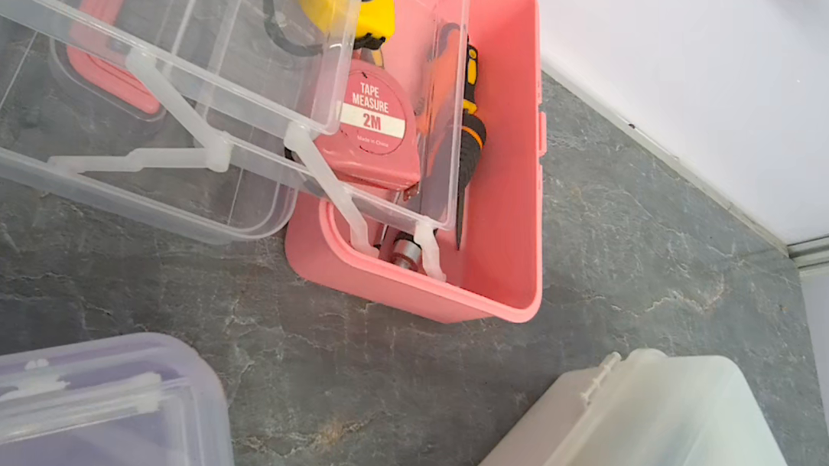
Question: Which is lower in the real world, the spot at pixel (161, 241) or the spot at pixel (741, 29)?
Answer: the spot at pixel (161, 241)

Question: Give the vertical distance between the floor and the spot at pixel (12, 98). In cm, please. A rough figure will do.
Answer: 0 centimetres

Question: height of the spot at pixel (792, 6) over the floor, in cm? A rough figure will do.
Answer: 17 centimetres

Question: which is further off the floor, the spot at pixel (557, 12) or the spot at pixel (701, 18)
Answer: the spot at pixel (701, 18)

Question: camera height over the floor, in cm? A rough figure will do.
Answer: 29 centimetres

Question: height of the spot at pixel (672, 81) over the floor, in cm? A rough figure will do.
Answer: 5 centimetres

